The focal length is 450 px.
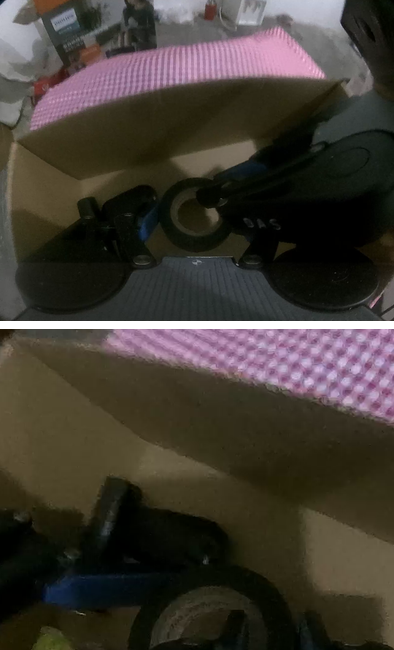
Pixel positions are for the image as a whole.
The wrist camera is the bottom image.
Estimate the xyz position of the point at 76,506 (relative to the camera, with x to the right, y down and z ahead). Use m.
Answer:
(-0.069, 0.009, 0.257)

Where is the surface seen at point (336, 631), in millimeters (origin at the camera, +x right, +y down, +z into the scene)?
(57, 60, 180)

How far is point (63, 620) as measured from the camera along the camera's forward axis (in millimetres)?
263

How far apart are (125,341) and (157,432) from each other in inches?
5.54

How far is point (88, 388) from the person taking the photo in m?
0.215

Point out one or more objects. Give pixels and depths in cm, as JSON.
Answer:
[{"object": "tape roll", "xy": [234, 577], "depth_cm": 16.5}, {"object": "cardboard box", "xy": [44, 436], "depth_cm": 22.9}]

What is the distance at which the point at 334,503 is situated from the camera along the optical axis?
171mm

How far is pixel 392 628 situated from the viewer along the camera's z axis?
0.168 meters

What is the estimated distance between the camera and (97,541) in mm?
246

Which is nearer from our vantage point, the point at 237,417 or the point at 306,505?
the point at 237,417

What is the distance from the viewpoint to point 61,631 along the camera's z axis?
0.858 ft

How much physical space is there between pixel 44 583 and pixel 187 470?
4.52 inches

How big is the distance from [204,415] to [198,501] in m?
0.092

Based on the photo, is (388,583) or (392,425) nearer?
(392,425)

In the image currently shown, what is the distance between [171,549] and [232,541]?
0.030 metres

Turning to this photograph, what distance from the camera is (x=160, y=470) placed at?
0.264m

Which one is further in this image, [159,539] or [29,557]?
[159,539]

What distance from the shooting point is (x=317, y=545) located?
0.652ft
